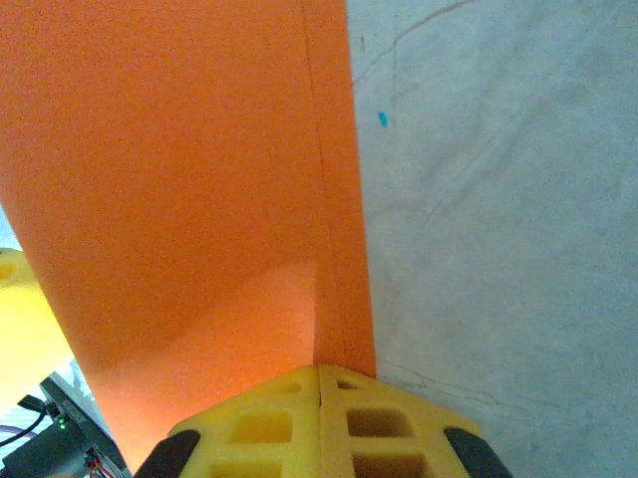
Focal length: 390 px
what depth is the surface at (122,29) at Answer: About 6.8 cm.
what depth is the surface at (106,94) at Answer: About 7.5 cm.
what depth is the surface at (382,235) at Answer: About 6.5 cm.
